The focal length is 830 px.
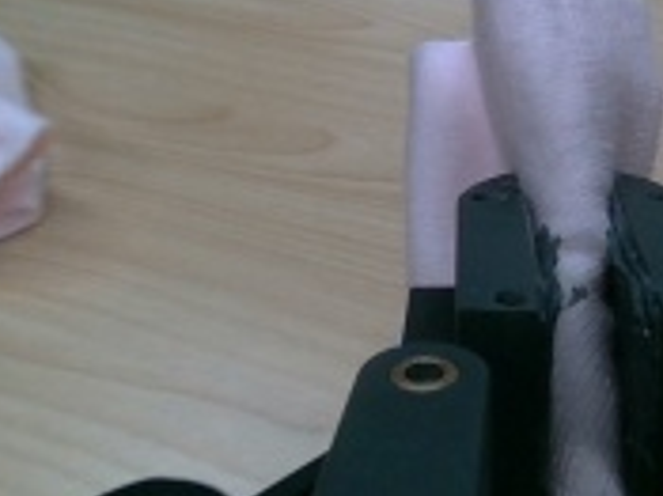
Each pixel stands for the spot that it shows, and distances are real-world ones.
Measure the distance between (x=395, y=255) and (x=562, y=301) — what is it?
6.05 inches

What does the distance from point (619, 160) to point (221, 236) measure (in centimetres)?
16.4

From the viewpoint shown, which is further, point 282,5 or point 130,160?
point 282,5

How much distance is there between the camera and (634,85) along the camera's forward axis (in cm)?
12.0

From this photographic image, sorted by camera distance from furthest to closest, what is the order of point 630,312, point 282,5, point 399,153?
point 282,5, point 399,153, point 630,312

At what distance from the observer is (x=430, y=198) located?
0.139m

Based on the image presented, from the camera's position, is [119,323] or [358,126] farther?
[358,126]

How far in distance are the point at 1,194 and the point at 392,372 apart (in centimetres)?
23.0

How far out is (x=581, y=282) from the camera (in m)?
0.091

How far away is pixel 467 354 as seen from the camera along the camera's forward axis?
7.1cm

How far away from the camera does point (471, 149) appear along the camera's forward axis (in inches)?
5.25

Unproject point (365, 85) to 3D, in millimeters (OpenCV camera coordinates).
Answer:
(13, -58, 295)

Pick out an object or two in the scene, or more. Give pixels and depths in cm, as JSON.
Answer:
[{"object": "sock", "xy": [558, 77], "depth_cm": 11.3}]

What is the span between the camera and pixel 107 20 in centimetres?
35.1

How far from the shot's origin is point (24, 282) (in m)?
0.266

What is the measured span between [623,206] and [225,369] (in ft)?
0.508

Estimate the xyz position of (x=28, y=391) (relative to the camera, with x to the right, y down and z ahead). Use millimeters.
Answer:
(-77, 37, 239)

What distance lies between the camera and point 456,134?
136mm
